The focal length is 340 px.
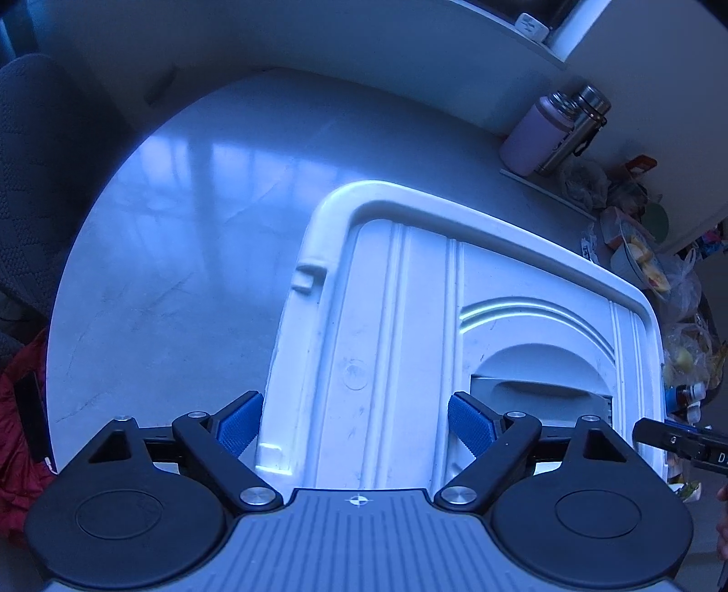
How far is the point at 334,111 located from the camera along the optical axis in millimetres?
493

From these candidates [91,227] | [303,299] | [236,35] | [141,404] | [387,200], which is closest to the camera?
[303,299]

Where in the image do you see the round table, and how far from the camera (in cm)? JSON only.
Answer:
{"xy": [182, 228], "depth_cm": 33.6}

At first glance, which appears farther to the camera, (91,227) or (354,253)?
(91,227)

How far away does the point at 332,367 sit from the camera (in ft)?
0.44

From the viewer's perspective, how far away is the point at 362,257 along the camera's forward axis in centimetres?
15.7

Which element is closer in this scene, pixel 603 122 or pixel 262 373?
pixel 262 373

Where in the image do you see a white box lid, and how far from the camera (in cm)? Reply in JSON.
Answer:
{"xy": [409, 328], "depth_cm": 15.0}

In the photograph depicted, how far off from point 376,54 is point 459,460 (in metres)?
0.65

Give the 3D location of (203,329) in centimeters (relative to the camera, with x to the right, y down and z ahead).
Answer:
(-14.5, 1.3, 29.7)

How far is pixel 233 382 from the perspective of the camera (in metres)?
0.29

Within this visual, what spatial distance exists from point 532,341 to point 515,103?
0.61 meters

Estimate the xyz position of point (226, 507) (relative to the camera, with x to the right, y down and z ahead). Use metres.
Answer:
(-0.028, 0.041, 0.061)

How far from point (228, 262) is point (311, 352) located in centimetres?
24.4

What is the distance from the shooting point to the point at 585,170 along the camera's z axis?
0.59 m

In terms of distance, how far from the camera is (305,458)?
0.12 m

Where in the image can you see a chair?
(41, 174)

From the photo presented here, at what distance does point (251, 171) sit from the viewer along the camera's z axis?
39.5cm

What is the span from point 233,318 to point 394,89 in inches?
21.25

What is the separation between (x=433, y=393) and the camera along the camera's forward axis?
5.54 inches
